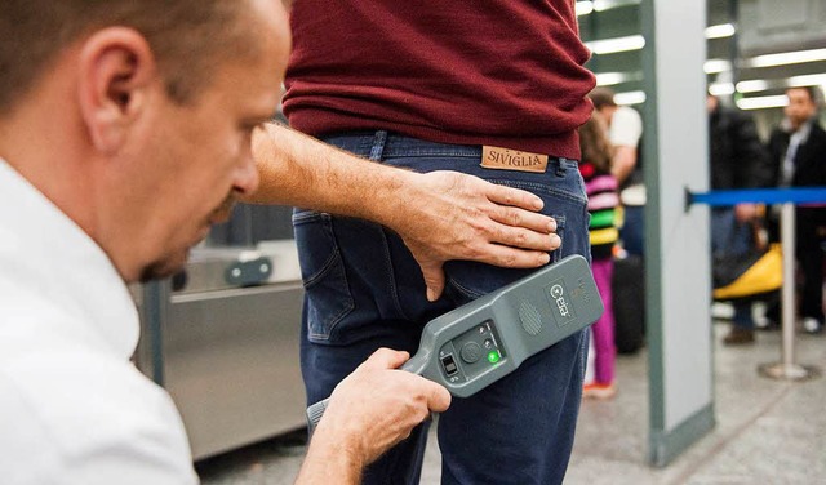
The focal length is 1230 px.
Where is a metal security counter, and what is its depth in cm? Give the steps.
Pixel: (229, 343)
Endpoints: (226, 248), (229, 449)
Size in pixels = √((229 - 226)² + (449 - 248)²) = 201 px
Physical size ≈ 75.4 cm
Depth = focal length · physical size / size in pixels = 1230 · 75.4 / 201 = 461.4 cm
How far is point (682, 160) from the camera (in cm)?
502.8
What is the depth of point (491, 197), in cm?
281.2
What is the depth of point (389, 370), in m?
2.769
